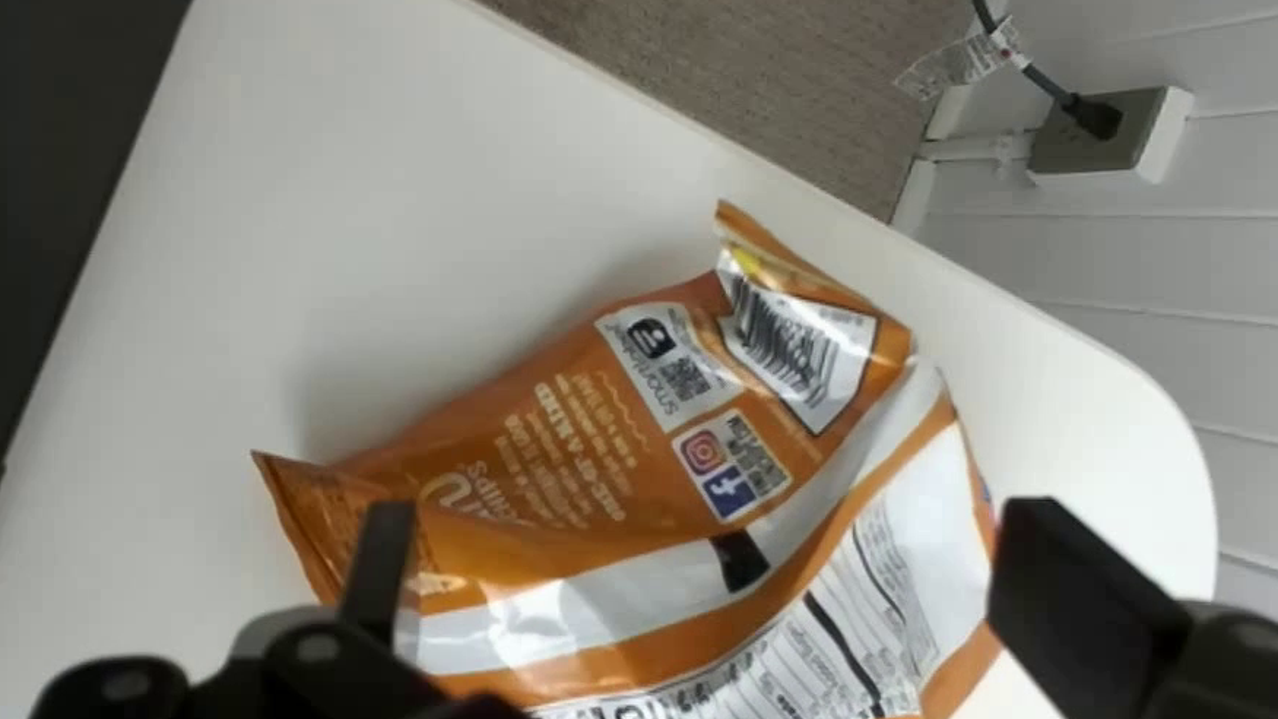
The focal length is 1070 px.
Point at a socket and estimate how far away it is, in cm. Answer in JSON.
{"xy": [1085, 162], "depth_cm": 95.7}
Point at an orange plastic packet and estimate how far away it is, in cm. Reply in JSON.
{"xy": [703, 535], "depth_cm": 21.5}
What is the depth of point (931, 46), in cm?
115.4
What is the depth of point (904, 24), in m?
1.14
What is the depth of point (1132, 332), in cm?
89.9
